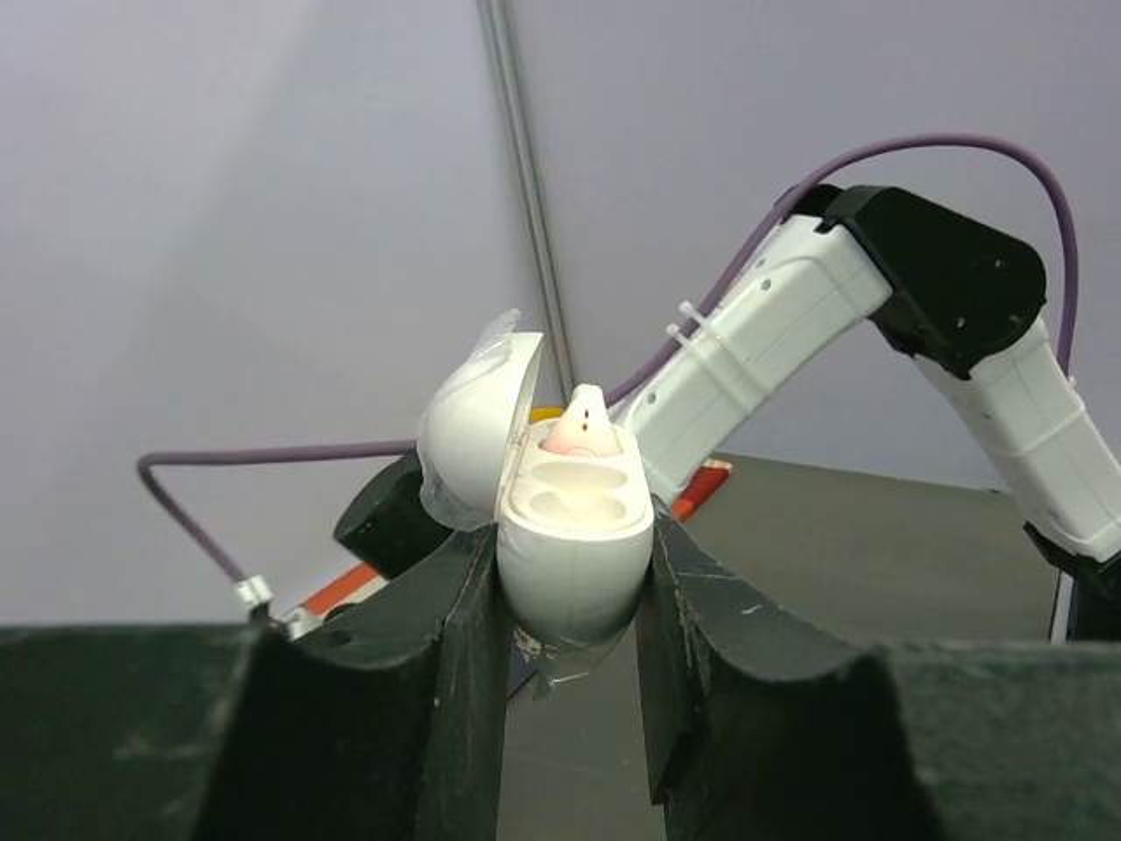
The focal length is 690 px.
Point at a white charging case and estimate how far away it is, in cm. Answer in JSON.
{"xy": [573, 515], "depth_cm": 10.1}
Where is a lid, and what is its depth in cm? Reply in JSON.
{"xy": [477, 416], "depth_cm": 11.1}
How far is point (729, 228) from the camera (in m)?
0.901
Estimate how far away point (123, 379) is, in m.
0.664
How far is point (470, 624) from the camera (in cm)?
8.1
